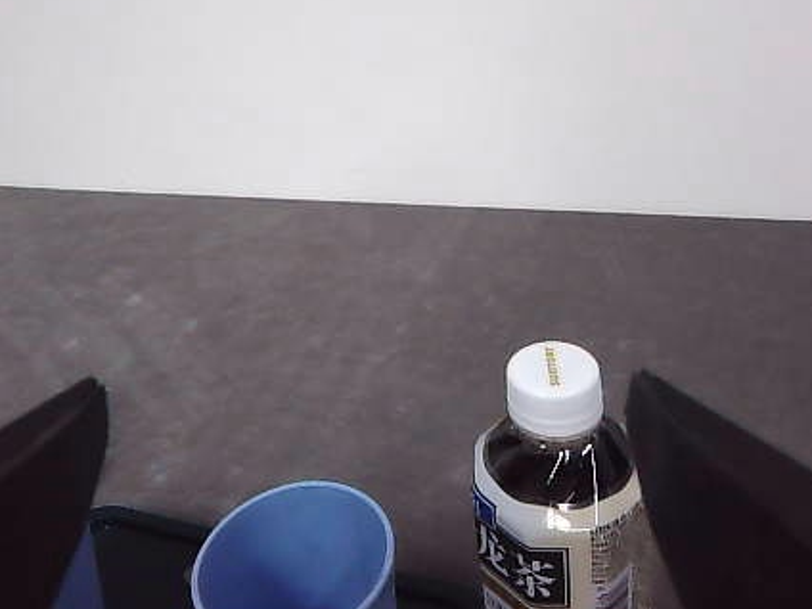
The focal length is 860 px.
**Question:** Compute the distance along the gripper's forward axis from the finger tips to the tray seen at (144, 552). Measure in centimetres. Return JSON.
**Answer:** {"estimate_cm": 29.2}

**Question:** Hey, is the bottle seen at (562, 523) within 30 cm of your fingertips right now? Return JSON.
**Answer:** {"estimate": true}

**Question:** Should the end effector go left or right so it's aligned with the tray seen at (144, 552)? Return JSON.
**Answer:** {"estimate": "left"}

